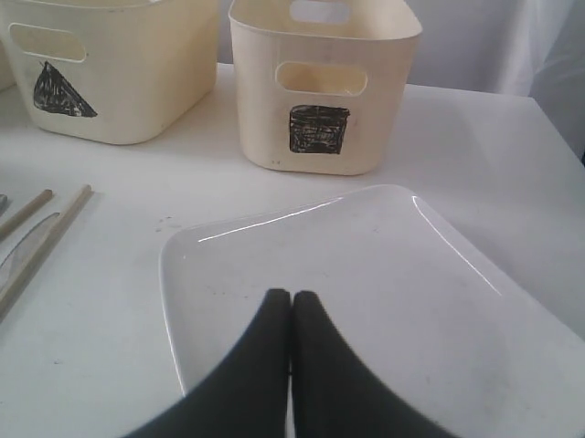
Question: If this photo were printed on thin paper and viewed from the front, which side would the white plate near (437,321) be on, left or right?
Answer: right

Question: From which side should air be blown at the white plate near (437,321) to move it toward the photo's middle, right or left?
Answer: right

